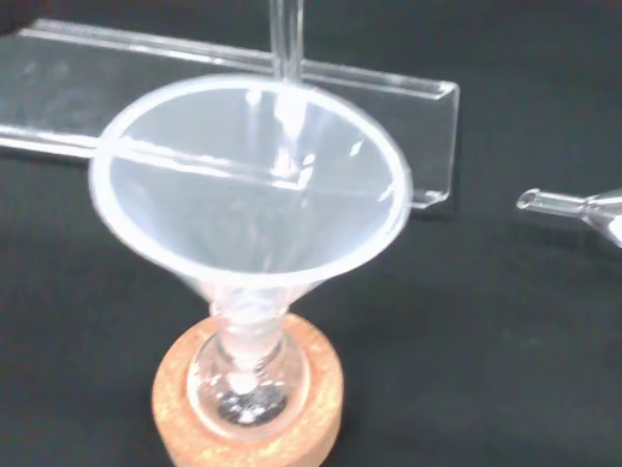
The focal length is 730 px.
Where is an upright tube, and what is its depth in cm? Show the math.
Location: (286, 35)
Endpoints: (271, 41), (302, 41)
Size in pixels = 302 - 271 = 31 px
Actual size ≈ 1.6 cm
Distance = focal length · actual size / size in pixels = 730 · 1.6 / 31 = 37.7 cm
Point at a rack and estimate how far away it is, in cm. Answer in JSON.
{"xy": [84, 87], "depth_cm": 44.7}
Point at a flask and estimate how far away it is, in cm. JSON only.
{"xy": [247, 392], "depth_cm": 30.2}
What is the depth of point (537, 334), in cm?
37.6
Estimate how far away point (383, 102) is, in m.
0.463
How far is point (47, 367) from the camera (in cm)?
34.4
